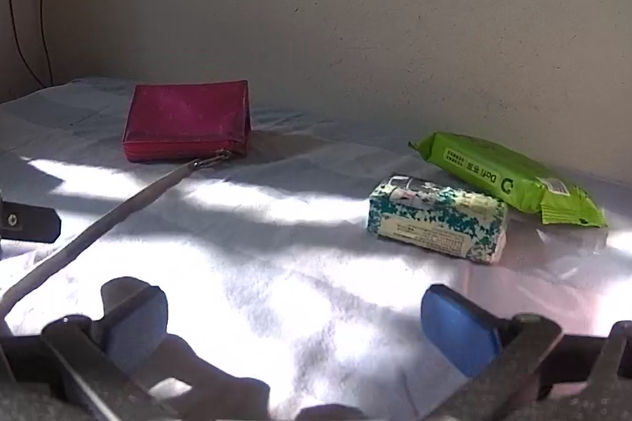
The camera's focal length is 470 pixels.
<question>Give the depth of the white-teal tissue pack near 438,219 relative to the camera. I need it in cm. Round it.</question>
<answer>24 centimetres</answer>
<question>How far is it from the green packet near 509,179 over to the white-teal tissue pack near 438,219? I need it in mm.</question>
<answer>63 millimetres</answer>
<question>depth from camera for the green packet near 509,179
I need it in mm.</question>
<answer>265 millimetres</answer>
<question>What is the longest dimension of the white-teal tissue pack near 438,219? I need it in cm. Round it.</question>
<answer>8 centimetres</answer>
